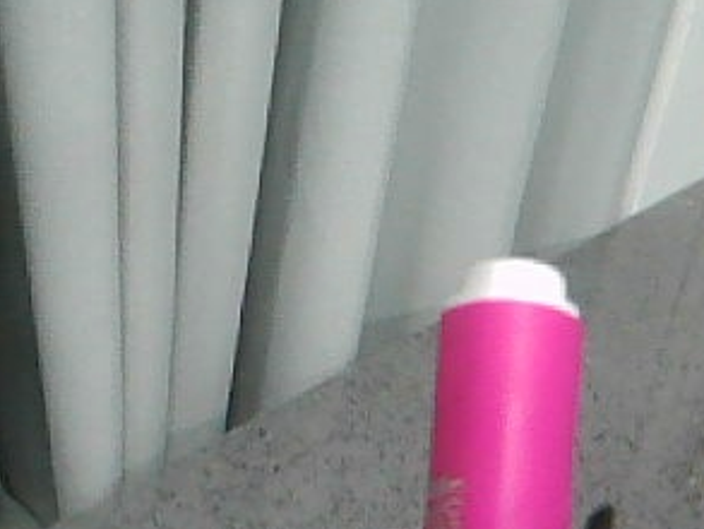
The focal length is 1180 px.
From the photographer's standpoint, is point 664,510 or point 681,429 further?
point 681,429

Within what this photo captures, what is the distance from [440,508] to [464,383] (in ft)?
0.041

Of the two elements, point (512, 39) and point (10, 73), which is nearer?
point (10, 73)

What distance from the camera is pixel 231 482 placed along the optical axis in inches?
15.94

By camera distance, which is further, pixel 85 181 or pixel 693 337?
pixel 693 337

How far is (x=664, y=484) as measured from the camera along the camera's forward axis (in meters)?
0.436

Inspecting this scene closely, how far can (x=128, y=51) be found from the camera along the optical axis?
1.118ft

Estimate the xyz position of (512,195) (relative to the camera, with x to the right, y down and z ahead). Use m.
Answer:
(0.075, -0.032, 0.549)

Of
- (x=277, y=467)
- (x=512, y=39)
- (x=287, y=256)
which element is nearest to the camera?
(x=277, y=467)

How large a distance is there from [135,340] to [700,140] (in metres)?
0.415

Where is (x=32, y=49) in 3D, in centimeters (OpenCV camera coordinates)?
(-8.4, -5.7, 33.1)

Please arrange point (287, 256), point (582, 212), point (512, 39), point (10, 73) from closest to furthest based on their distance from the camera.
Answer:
point (10, 73) → point (287, 256) → point (512, 39) → point (582, 212)

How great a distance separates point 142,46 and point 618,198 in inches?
14.13

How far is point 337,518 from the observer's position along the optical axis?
395 mm

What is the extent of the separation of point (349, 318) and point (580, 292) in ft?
0.465

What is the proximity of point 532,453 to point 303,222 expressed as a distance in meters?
0.343

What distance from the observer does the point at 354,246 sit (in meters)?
0.466

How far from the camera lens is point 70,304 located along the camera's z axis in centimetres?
37.5

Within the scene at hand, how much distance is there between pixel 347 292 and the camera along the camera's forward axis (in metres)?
0.475

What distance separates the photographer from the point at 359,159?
1.465 feet

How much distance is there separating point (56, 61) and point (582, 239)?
359 millimetres

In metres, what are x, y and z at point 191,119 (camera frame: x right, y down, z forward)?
(-0.050, -0.046, 0.388)

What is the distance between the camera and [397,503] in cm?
40.6
